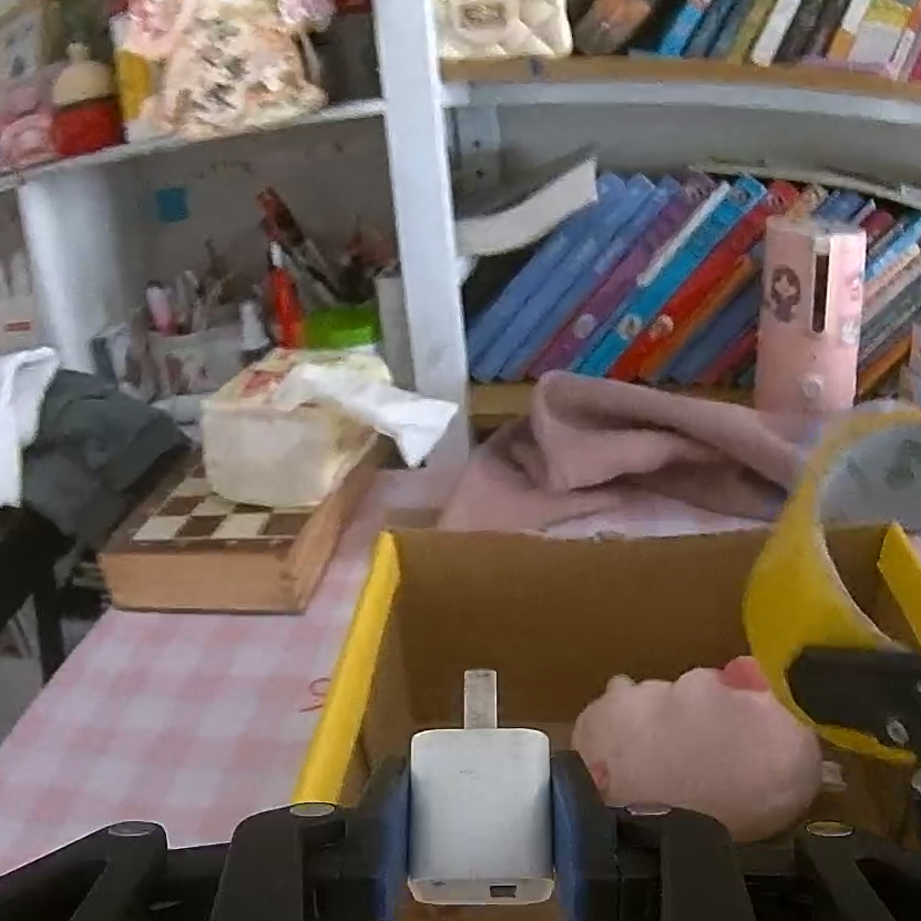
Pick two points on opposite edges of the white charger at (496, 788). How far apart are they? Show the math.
True size ≈ 2.2 cm
Edges: (409, 788), (549, 788)
Size in pixels = 549 − 409 = 140 px
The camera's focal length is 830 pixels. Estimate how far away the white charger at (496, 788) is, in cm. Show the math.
Depth = focal length × true size ÷ size in pixels = 830 × 2.2 ÷ 140 = 13.0 cm
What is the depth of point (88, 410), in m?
0.646
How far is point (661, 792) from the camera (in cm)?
31.8
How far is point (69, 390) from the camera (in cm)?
64.7
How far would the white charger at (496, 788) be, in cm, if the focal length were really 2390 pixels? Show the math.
Depth = focal length × true size ÷ size in pixels = 2390 × 2.2 ÷ 140 = 37.6 cm
